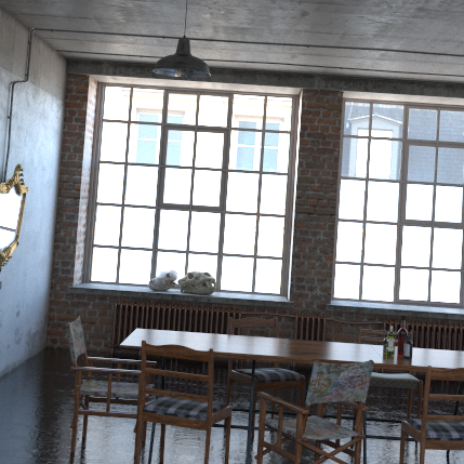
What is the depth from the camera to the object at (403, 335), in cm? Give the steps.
Opposite edges: (402, 318), (403, 358)
Physical size across the line of sight ≈ 33.2 cm
Size in pixels = sqrt((403 - 402)^2 + (358 - 318)^2) = 40 px
Focal length ≈ 960 px
Distance = focal length * physical size / size in pixels = 960 * 33.2 / 40 = 796.8 cm
